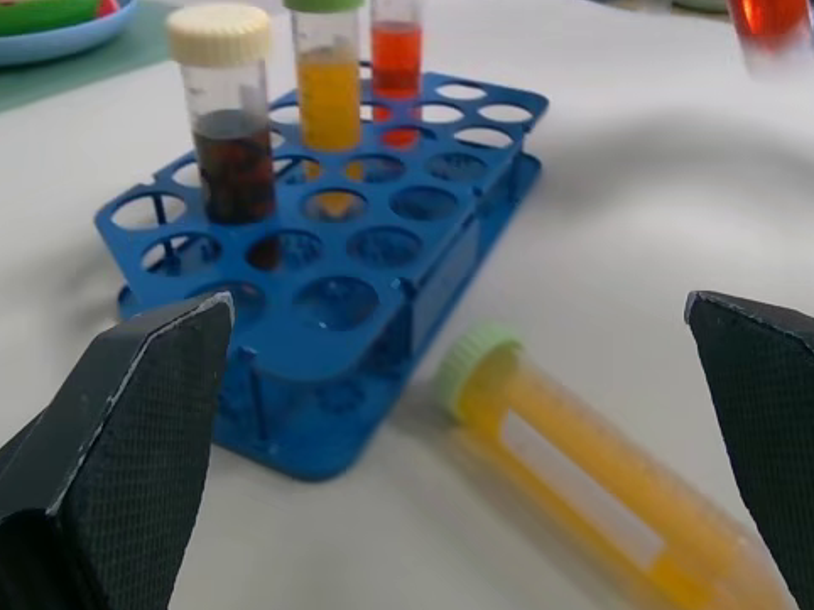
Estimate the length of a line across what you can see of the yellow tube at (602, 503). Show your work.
Real size ≈ 3.2 cm
Endpoints: (576, 536), (645, 453)
Apparent size = √((645 − 576)² + (536 − 453)²) = 108 px
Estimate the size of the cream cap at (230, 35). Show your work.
Real size ≈ 3.3 cm
Endpoints: (168, 35), (271, 35)
Apparent size = 271 − 168 = 103 px
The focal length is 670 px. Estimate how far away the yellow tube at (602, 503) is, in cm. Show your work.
Depth = focal length × real size / apparent size = 670 × 3.2 / 108 = 19.9 cm
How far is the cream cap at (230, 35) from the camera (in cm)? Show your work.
Depth = focal length × real size / apparent size = 670 × 3.3 / 103 = 21.5 cm
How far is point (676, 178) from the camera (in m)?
0.369
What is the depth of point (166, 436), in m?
0.076
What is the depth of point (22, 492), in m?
0.057
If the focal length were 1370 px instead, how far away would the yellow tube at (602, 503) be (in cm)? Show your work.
Depth = focal length × real size / apparent size = 1370 × 3.2 / 108 = 40.6 cm
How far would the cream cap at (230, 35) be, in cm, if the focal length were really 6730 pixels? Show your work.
Depth = focal length × real size / apparent size = 6730 × 3.3 / 103 = 215.6 cm
